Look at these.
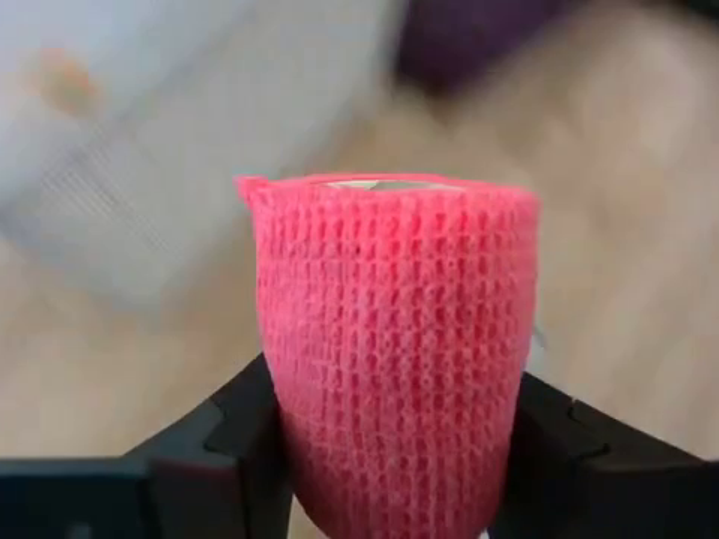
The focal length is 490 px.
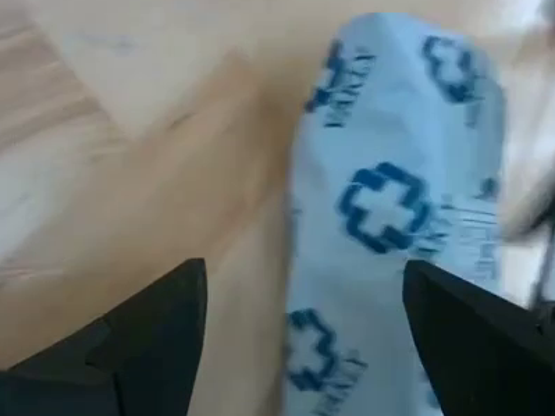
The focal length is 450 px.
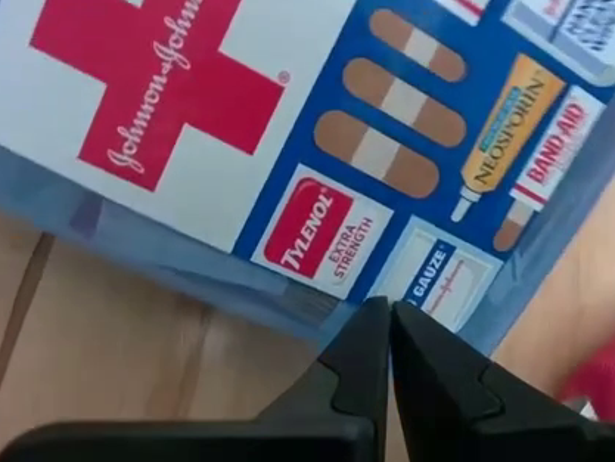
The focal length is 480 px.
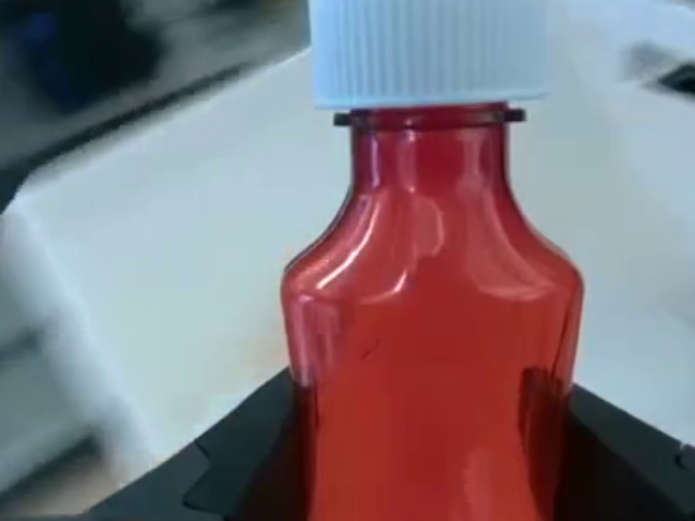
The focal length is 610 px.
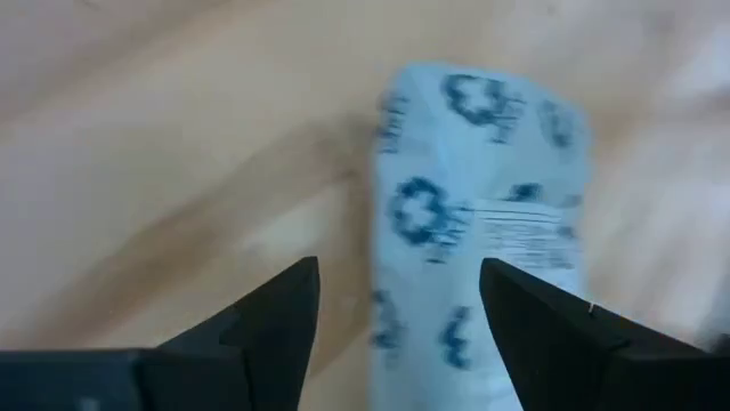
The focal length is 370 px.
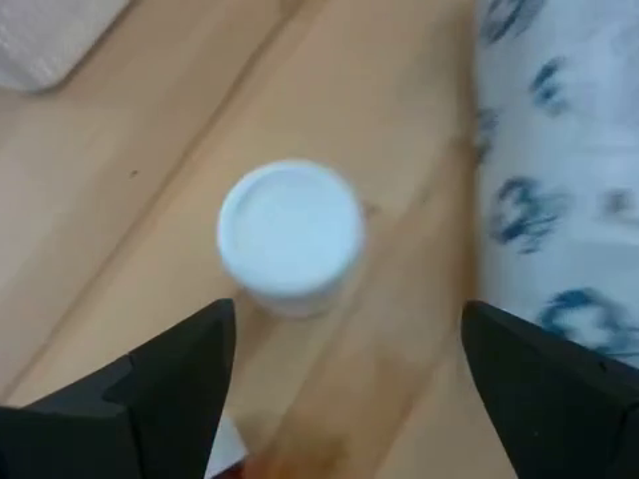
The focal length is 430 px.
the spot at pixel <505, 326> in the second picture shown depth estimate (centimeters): 7.2
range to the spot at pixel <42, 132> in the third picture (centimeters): 9.3
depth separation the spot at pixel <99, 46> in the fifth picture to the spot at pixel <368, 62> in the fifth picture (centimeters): 5.2
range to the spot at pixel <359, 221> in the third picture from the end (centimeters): 8.6
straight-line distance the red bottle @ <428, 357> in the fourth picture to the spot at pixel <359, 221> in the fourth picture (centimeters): 2.1
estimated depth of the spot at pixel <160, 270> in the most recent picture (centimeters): 18.9
